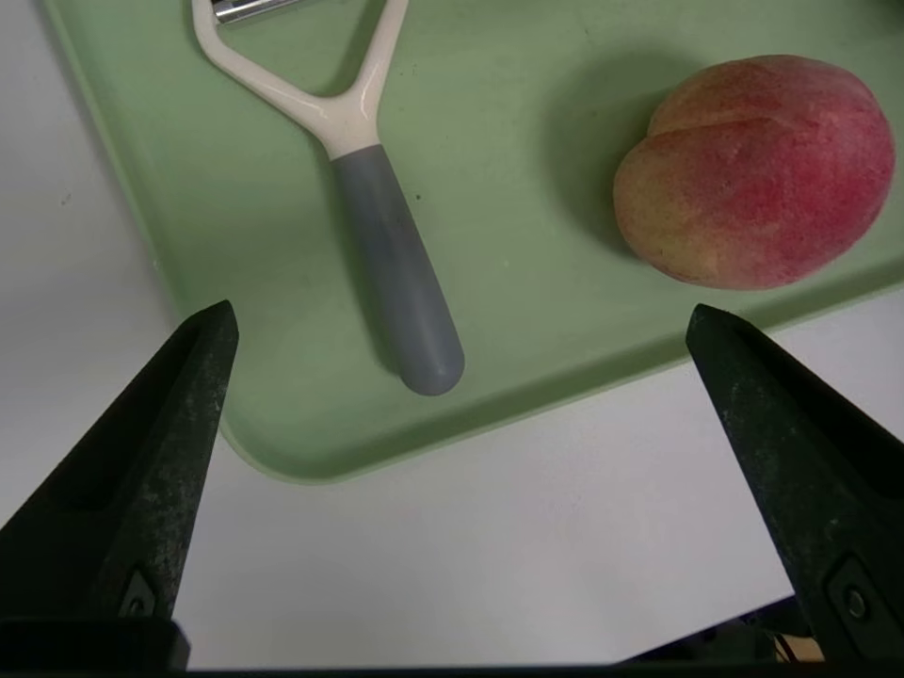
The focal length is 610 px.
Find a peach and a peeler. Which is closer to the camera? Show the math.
Peach: pixel (753, 169), depth ≈ 15.6 cm
Peeler: pixel (391, 264), depth ≈ 19.7 cm
Depths: 15.6 < 19.7
Closer to the camera: peach
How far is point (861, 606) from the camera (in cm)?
7.6
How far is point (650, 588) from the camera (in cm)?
27.2
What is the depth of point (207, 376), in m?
0.105
